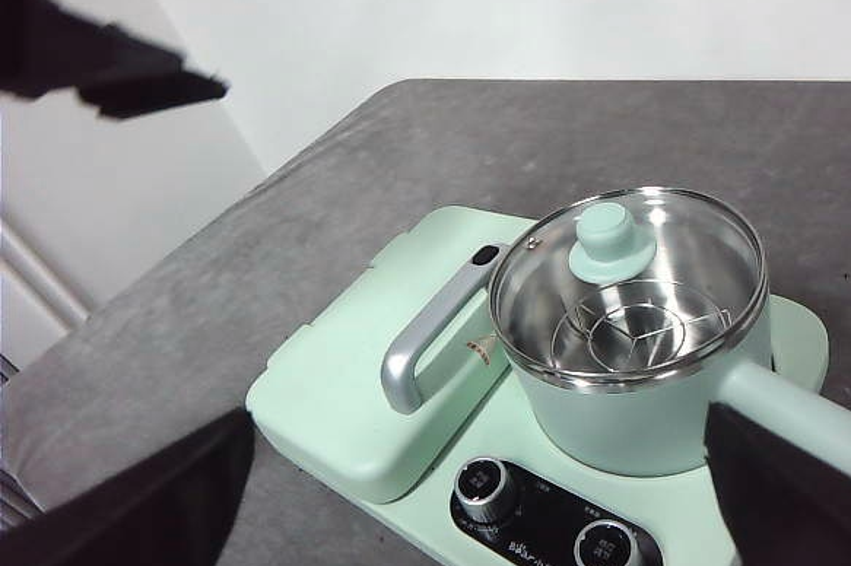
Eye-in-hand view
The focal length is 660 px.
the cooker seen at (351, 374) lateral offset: Left: 9.3 centimetres
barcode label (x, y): Not found
